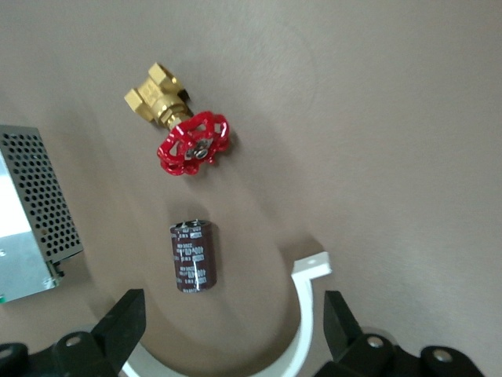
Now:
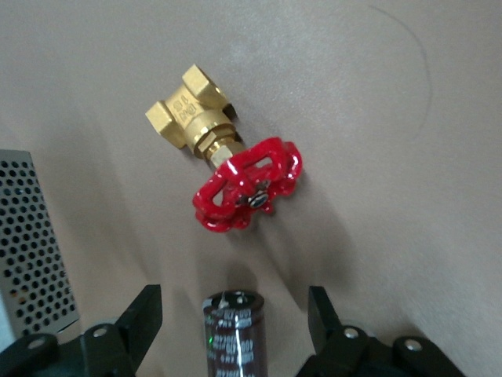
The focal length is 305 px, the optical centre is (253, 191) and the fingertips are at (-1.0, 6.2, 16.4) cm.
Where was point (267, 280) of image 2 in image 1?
[216, 213]
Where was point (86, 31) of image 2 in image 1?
[77, 35]
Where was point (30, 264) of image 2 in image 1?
[46, 208]
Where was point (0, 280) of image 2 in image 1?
[28, 217]
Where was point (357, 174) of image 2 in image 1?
[271, 135]
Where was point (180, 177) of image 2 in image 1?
[152, 142]
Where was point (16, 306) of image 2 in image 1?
[40, 235]
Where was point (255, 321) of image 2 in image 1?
[204, 234]
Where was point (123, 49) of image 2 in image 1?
[105, 50]
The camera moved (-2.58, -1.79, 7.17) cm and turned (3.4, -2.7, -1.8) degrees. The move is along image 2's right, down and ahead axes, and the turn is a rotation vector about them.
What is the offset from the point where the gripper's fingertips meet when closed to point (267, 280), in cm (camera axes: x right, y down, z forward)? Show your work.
In image 1: (216, 213)
Lens distortion: small
Without the rotation = (216, 213) rotated by (-3.4, 2.7, 1.8) degrees = (229, 230)
Parallax in y = 230 - 280 = -50 px
Pixels from centre = 230 - 191 = 39 px
Depth = (focal length · move down - pixels from centre · move ahead) / parallax = (305 · (-1.79) - 39 · 7.17) / (-50) = (-545.95 - 279.63) / (-50) = -825.58 / (-50) = 16.5 cm
Right of the camera = (x - centre x) · depth / focal length = (267 - 253) · 16.5 / 305 = 0.8 cm
Down from the camera = (y - centre y) · depth / focal length = (280 - 191) · 16.5 / 305 = 4.8 cm
From the fingertips = (right, down, depth) - fingertips = (0.8, 4.8, 16.5) - (-1.0, 6.2, 16.4) = (1.8, -1.4, 0.1) cm
Would closing now pinch that exact spot? maybe
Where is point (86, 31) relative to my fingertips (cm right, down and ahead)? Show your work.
In image 1: (77, 35)
Lens distortion: small
Without the rotation = (77, 35) rotated by (-3.4, 2.7, 1.8) degrees = (105, 56)
Parallax in y = 56 - 31 = 25 px
Pixels from centre = 56 - 191 = -135 px
Depth = (focal length · move down - pixels from centre · move ahead) / parallax = (305 · (-1.79) - (-135) · 7.17) / 25 = (-545.95 - (-967.95)) / 25 = 422 / 25 = 16.9 cm
Right of the camera ≈ -9.4 cm
Down from the camera ≈ -9.0 cm
From the fingertips = (right, down, depth) - fingertips = (-9.4, -9.0, 16.9) - (-1.0, 6.2, 16.4) = (-8.4, -15.2, 0.5) cm
Would closing now pinch that exact spot? no
